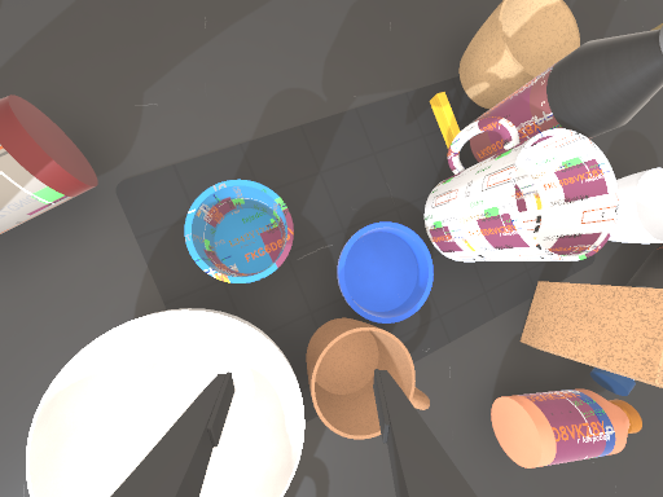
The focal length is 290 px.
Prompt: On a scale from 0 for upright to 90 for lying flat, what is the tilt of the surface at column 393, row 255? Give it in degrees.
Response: 90°

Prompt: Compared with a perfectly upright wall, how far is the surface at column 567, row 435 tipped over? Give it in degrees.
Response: 75°

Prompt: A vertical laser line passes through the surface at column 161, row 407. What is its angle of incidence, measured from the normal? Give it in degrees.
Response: 0°

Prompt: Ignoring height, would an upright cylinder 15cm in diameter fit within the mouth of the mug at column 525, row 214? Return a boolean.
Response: False

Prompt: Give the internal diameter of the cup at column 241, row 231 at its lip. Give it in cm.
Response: 6cm

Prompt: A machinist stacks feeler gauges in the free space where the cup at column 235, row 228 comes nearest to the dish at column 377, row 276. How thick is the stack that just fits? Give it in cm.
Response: 5cm

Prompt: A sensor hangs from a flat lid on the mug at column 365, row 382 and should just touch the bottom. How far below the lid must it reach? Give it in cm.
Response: 6cm

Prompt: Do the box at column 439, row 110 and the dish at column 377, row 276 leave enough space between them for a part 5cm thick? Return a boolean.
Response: True

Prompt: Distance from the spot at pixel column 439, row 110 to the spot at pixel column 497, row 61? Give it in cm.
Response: 6cm

